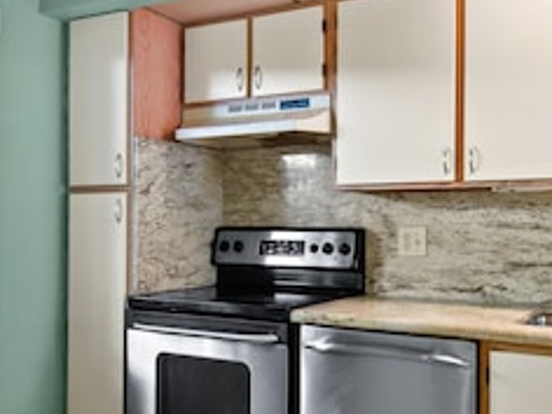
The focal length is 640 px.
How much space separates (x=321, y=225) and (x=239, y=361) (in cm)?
83

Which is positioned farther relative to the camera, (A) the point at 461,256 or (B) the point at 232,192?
(B) the point at 232,192

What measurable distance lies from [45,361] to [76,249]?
520 millimetres

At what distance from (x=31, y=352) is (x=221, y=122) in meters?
1.31

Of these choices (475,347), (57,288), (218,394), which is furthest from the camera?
(57,288)

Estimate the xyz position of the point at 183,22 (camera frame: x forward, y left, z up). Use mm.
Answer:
(3062, 421, 863)

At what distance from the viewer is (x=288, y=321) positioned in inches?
90.5

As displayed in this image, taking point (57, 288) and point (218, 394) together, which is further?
point (57, 288)

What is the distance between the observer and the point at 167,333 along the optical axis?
2590 mm

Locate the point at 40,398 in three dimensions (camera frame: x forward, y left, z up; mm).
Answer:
(2882, 1036, -860)

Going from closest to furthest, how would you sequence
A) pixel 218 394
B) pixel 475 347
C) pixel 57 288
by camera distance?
pixel 475 347 < pixel 218 394 < pixel 57 288

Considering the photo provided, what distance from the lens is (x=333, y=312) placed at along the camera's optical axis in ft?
7.38

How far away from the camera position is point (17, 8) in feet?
9.40

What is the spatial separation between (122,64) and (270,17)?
672 mm

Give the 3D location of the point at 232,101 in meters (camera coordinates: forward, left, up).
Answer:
(2.88, 0.18, 0.46)

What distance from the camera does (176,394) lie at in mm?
2571

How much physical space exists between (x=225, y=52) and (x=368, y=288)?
4.09 feet

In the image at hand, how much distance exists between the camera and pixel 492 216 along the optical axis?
8.32ft

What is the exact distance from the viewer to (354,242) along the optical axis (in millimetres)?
2799

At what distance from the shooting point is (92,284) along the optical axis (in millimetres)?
2892

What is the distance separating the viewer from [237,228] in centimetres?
311

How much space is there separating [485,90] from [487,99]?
0.04 metres

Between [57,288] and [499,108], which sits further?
[57,288]
